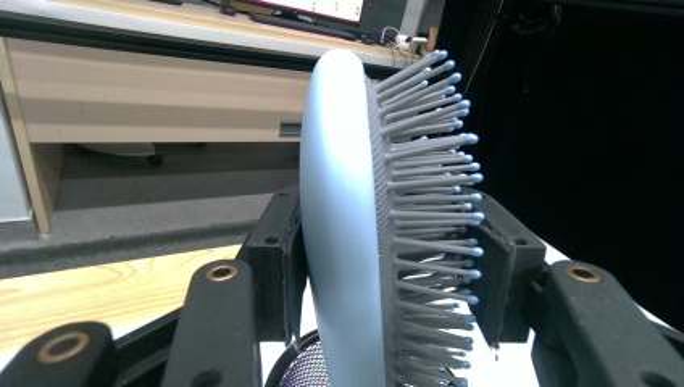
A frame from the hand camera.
In this image, is the point at (26, 195) over 260 cm away from the camera?
1: No 2: Yes
1
What's the camera's distance to the hairbrush near (342, 234)?
1: 7.5 cm 2: 4.7 cm 3: 3.0 cm 4: 1.9 cm
1
Which is further off, the point at (25, 84) or the point at (105, 249)?
1: the point at (25, 84) 2: the point at (105, 249)
2
The point at (225, 216) — depth?
1: 289.2 cm 2: 143.1 cm 3: 70.8 cm
2
